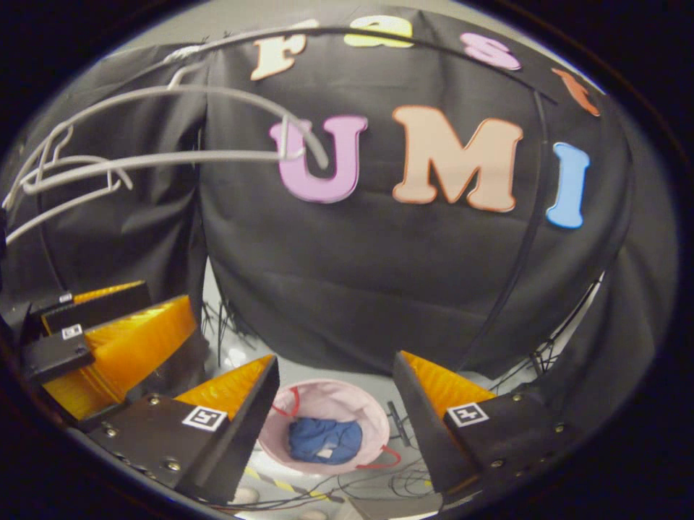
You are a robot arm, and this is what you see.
Operator: How far is the point at (x=267, y=149) to the point at (x=466, y=142) in mm?
Robot: Approximately 593 millimetres
Operator: Identify whichever of the point at (x=172, y=242) and the point at (x=466, y=142) lies farther from the camera.
Robot: The point at (x=172, y=242)
Operator: The point at (x=267, y=149) is less than 430 millimetres from camera, true? Answer yes or no.
Robot: No
Operator: Which has the larger depth value, the point at (x=285, y=369) or the point at (x=217, y=165)?
Robot: The point at (x=285, y=369)
Operator: From the camera, how far is the point at (x=341, y=156) in mm?
Robot: Approximately 585 millimetres
Operator: Tell me the distance from the viewpoint to the point at (x=230, y=174). Use mm.
Robot: Approximately 697 millimetres
